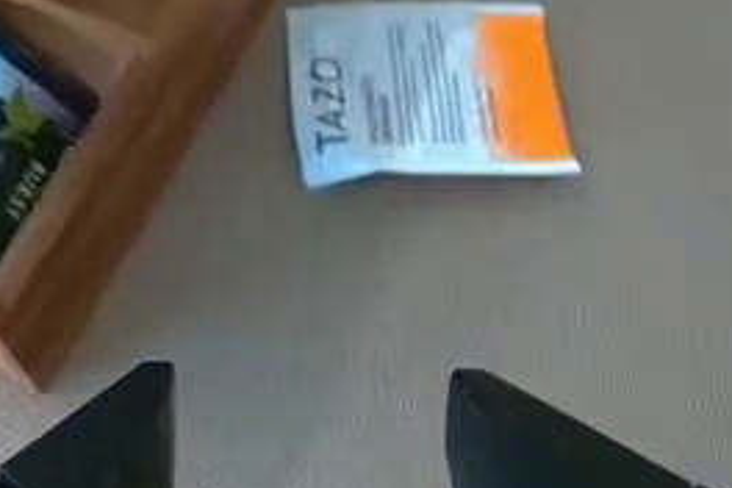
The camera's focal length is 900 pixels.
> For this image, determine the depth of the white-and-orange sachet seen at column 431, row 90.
27.3 cm
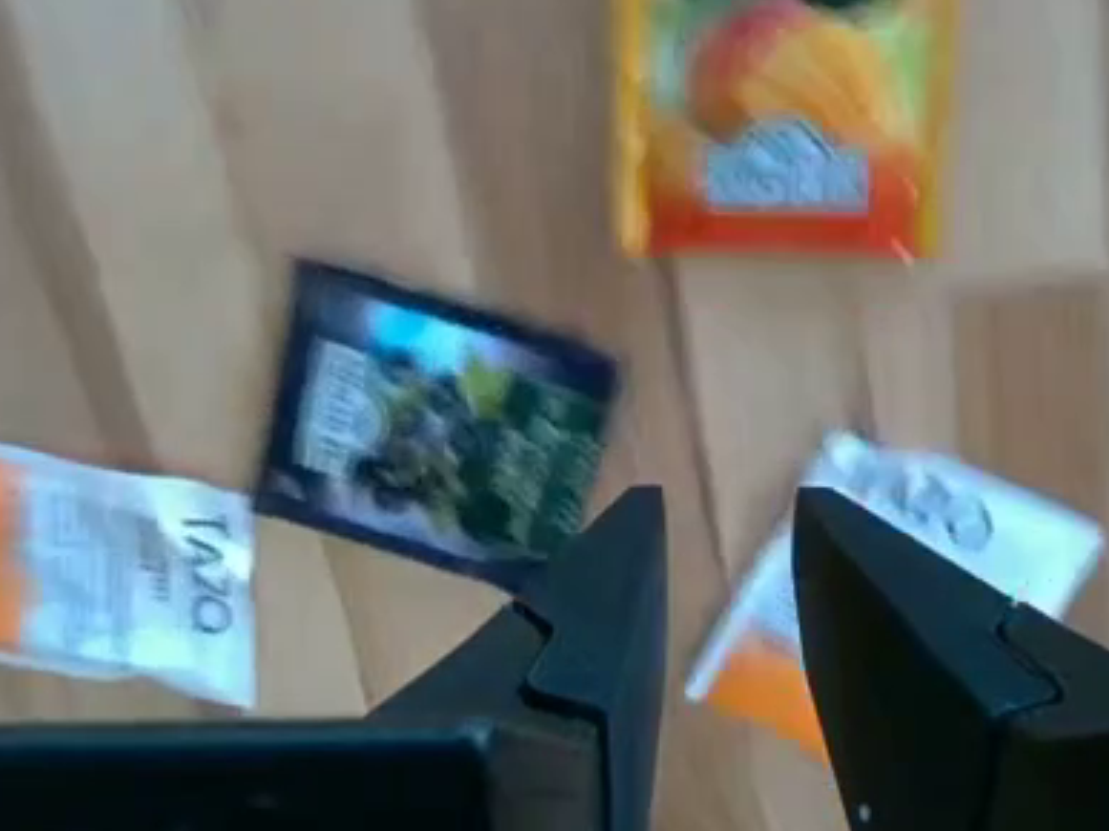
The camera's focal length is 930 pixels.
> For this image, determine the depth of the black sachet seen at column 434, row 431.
21.0 cm
